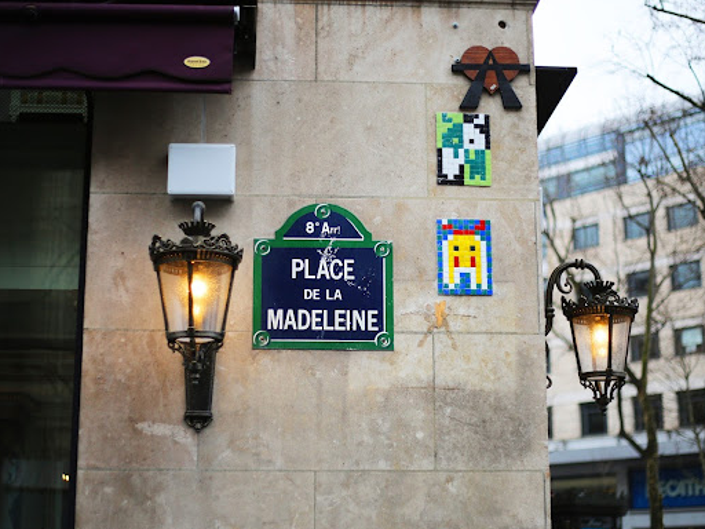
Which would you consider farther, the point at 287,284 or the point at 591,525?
the point at 591,525

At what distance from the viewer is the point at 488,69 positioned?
303 inches

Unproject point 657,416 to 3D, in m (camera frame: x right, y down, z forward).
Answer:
(12.15, 6.06, 42.25)

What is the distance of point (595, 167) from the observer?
48.5m

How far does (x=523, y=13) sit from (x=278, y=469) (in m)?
3.73

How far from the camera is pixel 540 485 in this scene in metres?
7.10

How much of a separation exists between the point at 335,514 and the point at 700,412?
3678 cm

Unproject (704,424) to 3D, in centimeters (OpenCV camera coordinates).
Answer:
(1206, 550, 3635)

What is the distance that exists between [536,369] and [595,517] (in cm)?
1786

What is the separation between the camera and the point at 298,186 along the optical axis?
24.4 ft

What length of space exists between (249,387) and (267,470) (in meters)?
0.56

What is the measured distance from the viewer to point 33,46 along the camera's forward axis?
21.7 ft

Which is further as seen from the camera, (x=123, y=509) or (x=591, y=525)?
(x=591, y=525)

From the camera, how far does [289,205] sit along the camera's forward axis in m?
7.39

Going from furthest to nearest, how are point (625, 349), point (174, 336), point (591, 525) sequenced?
point (591, 525)
point (625, 349)
point (174, 336)

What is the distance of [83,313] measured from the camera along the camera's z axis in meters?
7.26

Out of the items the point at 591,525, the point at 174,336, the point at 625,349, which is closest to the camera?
the point at 174,336

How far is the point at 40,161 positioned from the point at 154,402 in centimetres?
206

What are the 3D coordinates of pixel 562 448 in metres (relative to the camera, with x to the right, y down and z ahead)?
(9.36, 8.20, 47.26)

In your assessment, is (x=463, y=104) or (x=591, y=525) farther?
(x=591, y=525)

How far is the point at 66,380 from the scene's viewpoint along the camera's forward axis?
7.36 meters

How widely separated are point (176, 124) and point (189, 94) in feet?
0.81

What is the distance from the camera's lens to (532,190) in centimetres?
754
